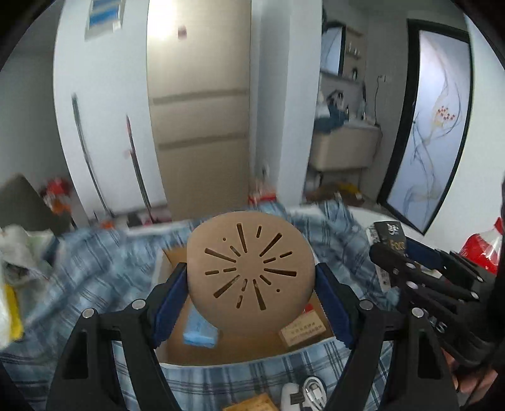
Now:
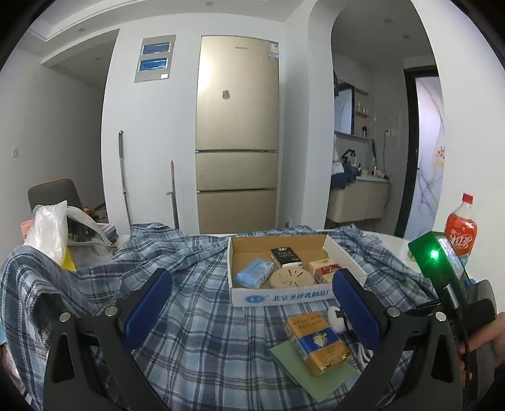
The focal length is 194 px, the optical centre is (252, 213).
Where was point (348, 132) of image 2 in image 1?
[335, 71]
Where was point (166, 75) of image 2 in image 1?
[119, 26]
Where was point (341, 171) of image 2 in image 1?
[327, 114]
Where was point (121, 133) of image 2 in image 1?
[74, 99]
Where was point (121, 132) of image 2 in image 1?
[75, 96]
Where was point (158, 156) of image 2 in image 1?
[116, 112]
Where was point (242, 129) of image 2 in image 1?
[204, 70]
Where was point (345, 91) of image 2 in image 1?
[334, 29]
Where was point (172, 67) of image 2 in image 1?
[125, 15]
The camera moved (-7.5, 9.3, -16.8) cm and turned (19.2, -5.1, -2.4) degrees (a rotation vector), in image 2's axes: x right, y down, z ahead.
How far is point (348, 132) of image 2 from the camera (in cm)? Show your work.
Match in image 1: (335, 71)
Lens distortion: too large to triangulate
Depth by eye ≈ 185.6 cm
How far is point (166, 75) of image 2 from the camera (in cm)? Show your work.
Match in image 1: (119, 26)
Lens distortion: too large to triangulate
Depth by eye ≈ 124.8 cm
